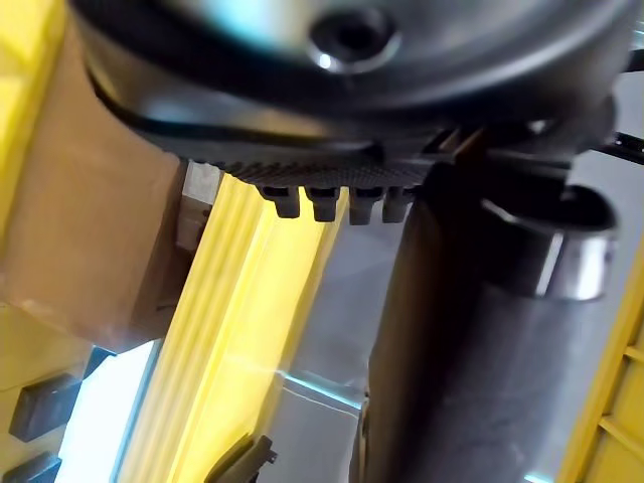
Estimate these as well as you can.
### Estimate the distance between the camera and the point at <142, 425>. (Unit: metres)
Around 0.258m.

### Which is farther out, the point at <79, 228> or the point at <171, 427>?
My answer is the point at <79, 228>.

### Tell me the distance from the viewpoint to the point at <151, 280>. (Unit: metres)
Looks like 0.522m.

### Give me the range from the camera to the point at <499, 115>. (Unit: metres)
I'd estimate 0.044m.

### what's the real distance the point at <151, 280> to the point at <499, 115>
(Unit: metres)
My estimate is 0.590m.

